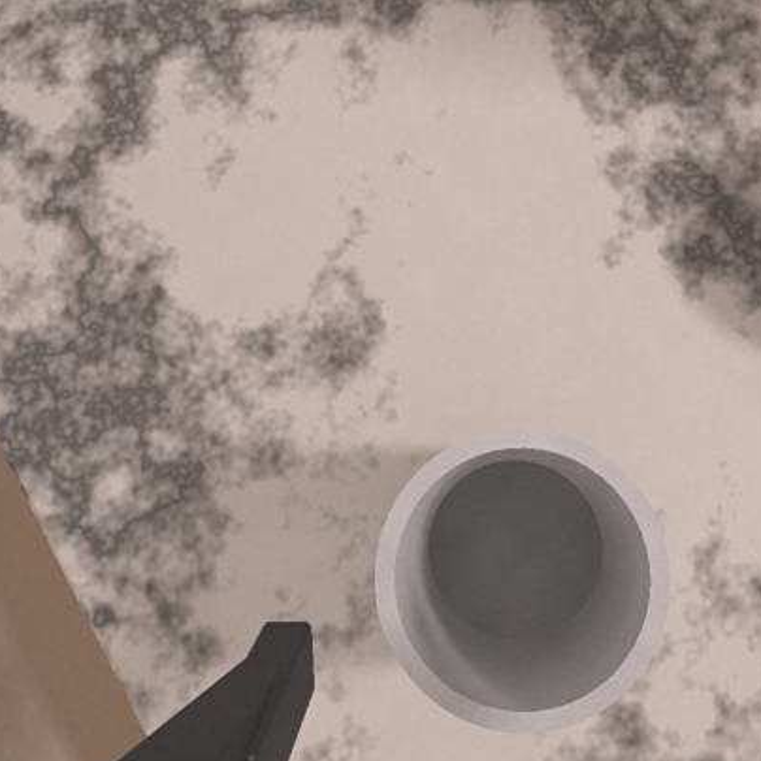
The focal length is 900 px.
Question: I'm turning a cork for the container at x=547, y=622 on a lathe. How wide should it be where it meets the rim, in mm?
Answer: 50

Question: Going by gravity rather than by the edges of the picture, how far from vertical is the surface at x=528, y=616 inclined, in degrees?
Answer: 90

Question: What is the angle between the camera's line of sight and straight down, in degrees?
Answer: 10

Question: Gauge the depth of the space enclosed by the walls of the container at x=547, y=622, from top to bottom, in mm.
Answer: 80

